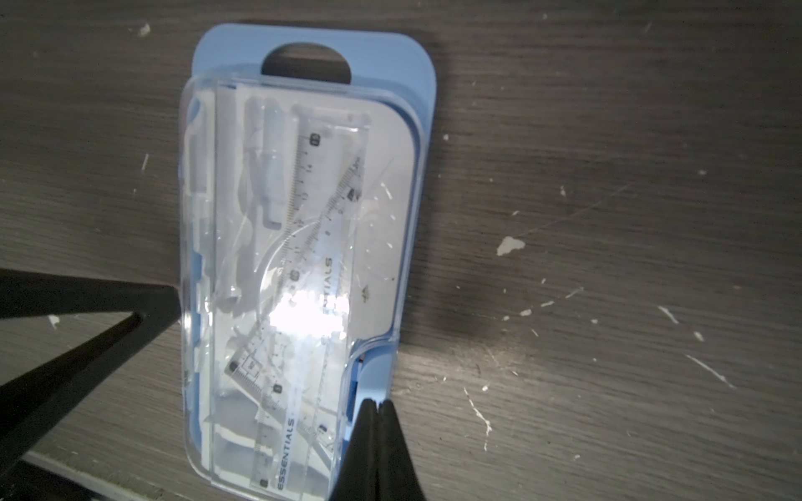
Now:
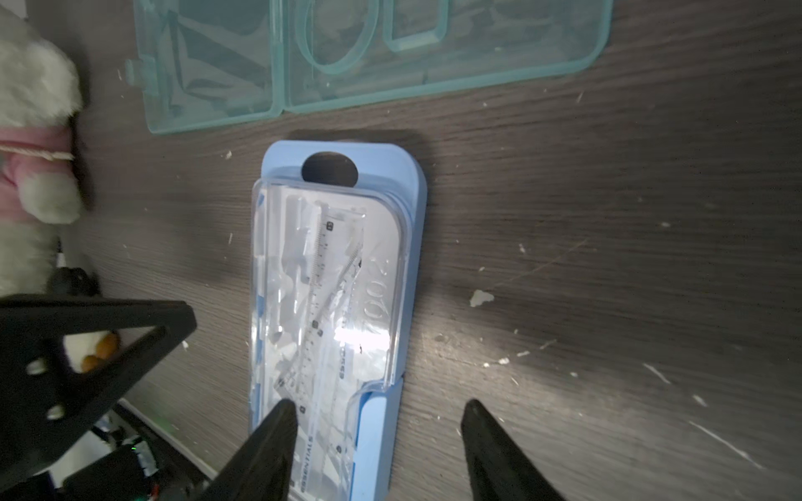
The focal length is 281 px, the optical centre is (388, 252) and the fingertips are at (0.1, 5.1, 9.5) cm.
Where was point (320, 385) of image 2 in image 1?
[296, 356]
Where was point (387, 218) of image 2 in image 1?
[401, 131]
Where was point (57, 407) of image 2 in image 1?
out of view
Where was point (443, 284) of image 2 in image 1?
[468, 230]
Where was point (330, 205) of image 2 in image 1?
[315, 110]
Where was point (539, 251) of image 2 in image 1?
[580, 195]
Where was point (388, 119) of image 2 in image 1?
[417, 14]
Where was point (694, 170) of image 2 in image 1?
[737, 120]
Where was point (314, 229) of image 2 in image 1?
[290, 145]
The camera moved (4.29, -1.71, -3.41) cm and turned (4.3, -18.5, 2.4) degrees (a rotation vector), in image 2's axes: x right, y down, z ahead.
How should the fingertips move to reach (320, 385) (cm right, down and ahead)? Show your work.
Same point in image 1: (296, 356)
Lens distortion: small
Corrected for the turn = (296, 356) rotated by (-4.3, 18.5, -2.4) degrees = (393, 377)
Parallax in x = 393 − 320 = 73 px
Pixels from centre = 393 − 388 = 5 px
Depth = (focal length × move right − pixels from centre × move ahead) / parallax = (281 × 4.29 − 5 × (-3.41)) / 73 = (1205.49 − (-17.05)) / 73 = 1222.54 / 73 = 16.7 cm
Right of the camera ≈ -4.0 cm
Down from the camera ≈ 7.4 cm
From the fingertips = (right, down, depth) − fingertips = (-4.0, 7.4, 16.7) − (0.1, 5.1, 9.5) = (-4.1, 2.3, 7.2) cm
If I closed now, would that point be between the fingertips? no
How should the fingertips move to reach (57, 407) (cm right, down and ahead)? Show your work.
Same point in image 1: out of view, so can't triangulate
Depth by eye ≈ 12.8 cm
Right of the camera ≈ -15.2 cm
Down from the camera ≈ 6.6 cm
From the fingertips = (right, down, depth) − fingertips = (-15.2, 6.6, 12.8) − (0.1, 5.1, 9.5) = (-15.3, 1.5, 3.3) cm
If I closed now, would that point be between the fingertips? no
